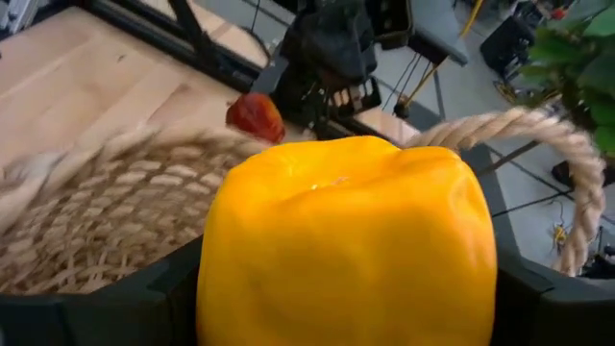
From the viewpoint of this photo, the pepper at x=346, y=240 is 5.9 cm away.
